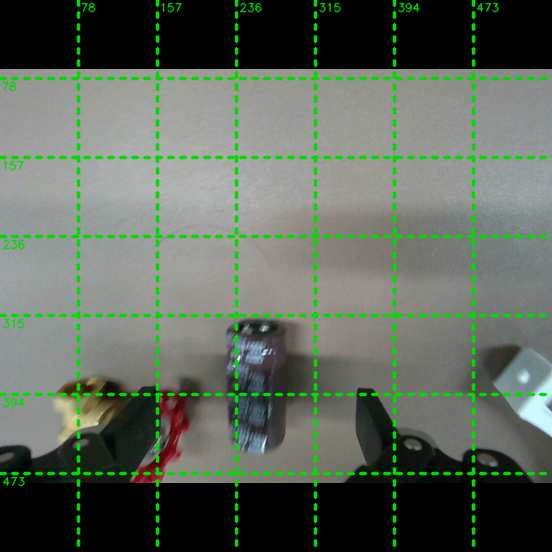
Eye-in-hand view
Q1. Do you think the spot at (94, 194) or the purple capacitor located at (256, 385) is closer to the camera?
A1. The purple capacitor located at (256, 385) is closest.

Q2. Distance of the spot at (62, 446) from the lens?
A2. Looks like 4 in.

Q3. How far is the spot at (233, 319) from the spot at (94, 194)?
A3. Just about 4 in.

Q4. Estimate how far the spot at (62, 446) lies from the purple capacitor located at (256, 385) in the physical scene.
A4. It's about 3 in.

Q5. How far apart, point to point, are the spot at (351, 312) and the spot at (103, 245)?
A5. The distance is about 6 in.

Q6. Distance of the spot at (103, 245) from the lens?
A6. About 7 in from the camera.

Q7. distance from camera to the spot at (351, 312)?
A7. Maybe 7 in.

